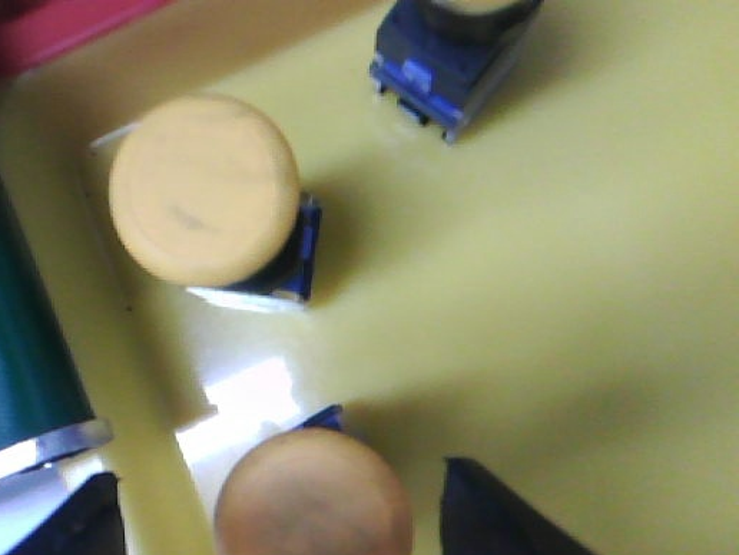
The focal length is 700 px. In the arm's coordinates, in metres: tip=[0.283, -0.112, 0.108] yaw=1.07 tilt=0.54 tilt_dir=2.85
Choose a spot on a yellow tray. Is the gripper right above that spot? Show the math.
Yellow tray: pixel (524, 311)
Spot straight below the gripper: (304, 513)
Error right in the picture ≈ 0.057 m
Error up in the picture ≈ 0.050 m
Picture right, in the arm's axes = (cos(yaw), sin(yaw)) = (cos(1.07), sin(1.07)) = (0.480, 0.877)
Picture up, in the arm's axes = (-sin(yaw), cos(yaw)) = (-0.877, 0.480)
Move = error right × picture right + error up × picture up = 0.057 × (0.480, 0.877) + 0.050 × (-0.877, 0.480) = (-0.016, 0.074) m
Target = tip + move = (0.283, -0.112) + (-0.016, 0.074) = (0.267, -0.038) m
Distance to move = √((-0.016)² + 0.074²) = 0.076 m
Lined up (within 0.02 m)? 0.076 ≥ 0.02, so no
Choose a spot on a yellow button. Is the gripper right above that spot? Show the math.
Yellow button: pixel (202, 179)
Spot straight below the gripper: (304, 513)
Error right in the picture ≈ -0.018 m
Error up in the picture ≈ 0.064 m
Picture right, in the arm's axes = (cos(yaw), sin(yaw)) = (cos(1.07), sin(1.07)) = (0.480, 0.877)
Picture up, in the arm's axes = (-sin(yaw), cos(yaw)) = (-0.877, 0.480)
Move = error right × picture right + error up × picture up = -0.018 × (0.480, 0.877) + 0.064 × (-0.877, 0.480) = (-0.065, 0.015) m
Target = tip + move = (0.283, -0.112) + (-0.065, 0.015) = (0.218, -0.097) m
Distance to move = √((-0.065)² + 0.015²) = 0.067 m
Lined up (within 0.02 m)? 0.067 ≥ 0.02, so no
